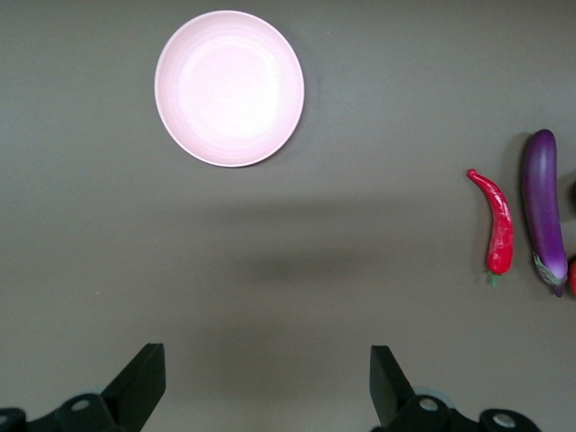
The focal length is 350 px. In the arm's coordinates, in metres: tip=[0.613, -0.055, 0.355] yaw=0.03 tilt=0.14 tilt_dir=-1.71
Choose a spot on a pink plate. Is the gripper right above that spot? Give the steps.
Pink plate: pixel (229, 83)
Where the gripper would land: (289, 207)
Gap right in the image ≈ -0.079 m
Gap up in the image ≈ 0.174 m
Image right, in the arm's axes = (cos(yaw), sin(yaw)) = (cos(0.03), sin(0.03)) = (1.000, 0.030)
Image up, in the arm's axes = (-sin(yaw), cos(yaw)) = (-0.030, 1.000)
Move = gap right * image right + gap up * image up = -0.079 * (1.000, 0.030) + 0.174 * (-0.030, 1.000) = (-0.084, 0.172) m
New position = tip + move = (0.613, -0.055) + (-0.084, 0.172) = (0.529, 0.117) m
Length of the move = sqrt((-0.084)^2 + 0.172^2) = 0.191 m
Lined up (within 0.02 m)? 0.191 >= 0.02, so no
